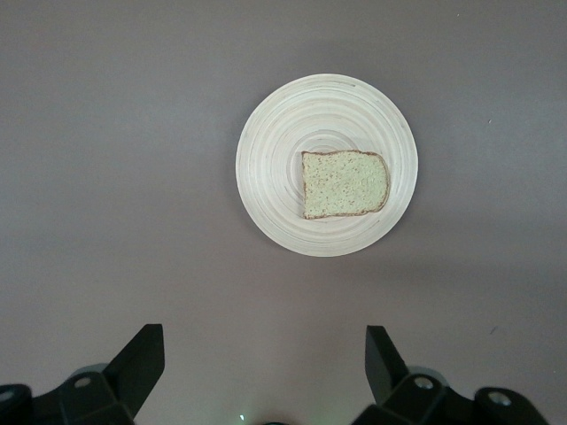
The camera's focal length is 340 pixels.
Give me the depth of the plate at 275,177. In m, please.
Approximately 0.607 m.

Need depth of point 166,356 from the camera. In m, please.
Approximately 0.690 m.

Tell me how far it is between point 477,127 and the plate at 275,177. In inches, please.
Approximately 14.0 in.

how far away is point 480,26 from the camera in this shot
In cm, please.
Approximately 55.6 cm.

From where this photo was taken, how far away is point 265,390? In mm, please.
Approximately 685 mm.

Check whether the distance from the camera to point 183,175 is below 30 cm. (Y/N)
N.

